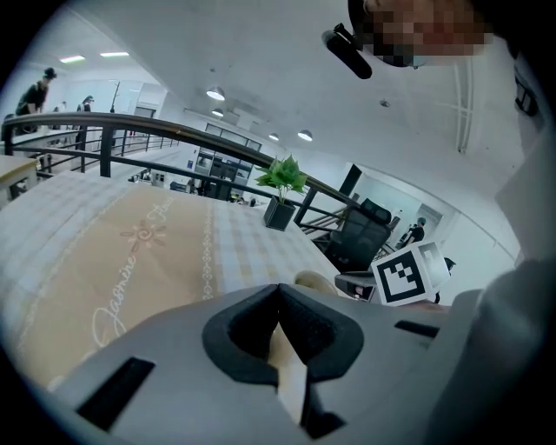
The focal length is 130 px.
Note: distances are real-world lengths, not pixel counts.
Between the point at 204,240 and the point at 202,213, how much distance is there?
14.3cm

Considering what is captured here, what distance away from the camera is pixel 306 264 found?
0.424 m

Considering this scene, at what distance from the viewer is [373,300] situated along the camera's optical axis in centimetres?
14.2

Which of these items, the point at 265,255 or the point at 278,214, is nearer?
the point at 265,255

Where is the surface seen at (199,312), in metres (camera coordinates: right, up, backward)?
(-0.044, -0.053, -0.060)

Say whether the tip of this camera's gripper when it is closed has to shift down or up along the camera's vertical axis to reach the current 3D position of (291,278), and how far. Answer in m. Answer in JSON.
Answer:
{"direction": "down", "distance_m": 0.105}

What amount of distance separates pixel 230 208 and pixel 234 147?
34.7cm

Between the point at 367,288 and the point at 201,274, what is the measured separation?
30.1 cm

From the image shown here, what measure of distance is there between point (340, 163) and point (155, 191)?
221.56 inches

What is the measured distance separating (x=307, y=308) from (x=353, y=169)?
5.678 metres

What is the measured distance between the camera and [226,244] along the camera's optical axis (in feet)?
1.137

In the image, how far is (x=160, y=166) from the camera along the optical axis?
0.543m

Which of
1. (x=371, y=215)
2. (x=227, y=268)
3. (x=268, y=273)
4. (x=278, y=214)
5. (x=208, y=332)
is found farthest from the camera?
(x=371, y=215)

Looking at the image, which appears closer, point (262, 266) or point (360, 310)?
point (360, 310)

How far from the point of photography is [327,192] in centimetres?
108.6

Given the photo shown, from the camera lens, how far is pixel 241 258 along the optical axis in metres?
0.328

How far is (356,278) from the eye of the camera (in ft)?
0.660

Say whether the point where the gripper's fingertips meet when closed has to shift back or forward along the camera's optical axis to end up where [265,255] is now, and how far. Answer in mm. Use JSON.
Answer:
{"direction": "forward", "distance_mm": 269}

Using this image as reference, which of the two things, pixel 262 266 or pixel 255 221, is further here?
pixel 255 221

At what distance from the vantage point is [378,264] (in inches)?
5.62

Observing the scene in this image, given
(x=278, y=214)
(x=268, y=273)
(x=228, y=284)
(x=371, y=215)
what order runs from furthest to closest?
(x=371, y=215)
(x=278, y=214)
(x=268, y=273)
(x=228, y=284)

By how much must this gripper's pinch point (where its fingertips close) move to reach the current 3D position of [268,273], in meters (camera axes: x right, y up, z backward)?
(-0.030, -0.083, -0.212)

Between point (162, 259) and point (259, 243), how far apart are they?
26.9 cm

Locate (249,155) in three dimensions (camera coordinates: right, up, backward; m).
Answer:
(-0.149, 0.362, -0.687)

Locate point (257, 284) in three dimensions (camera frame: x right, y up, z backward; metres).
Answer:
(-0.042, -0.145, -0.277)

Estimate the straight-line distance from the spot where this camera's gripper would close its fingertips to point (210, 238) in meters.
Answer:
0.296

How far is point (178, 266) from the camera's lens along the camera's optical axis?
0.732 feet
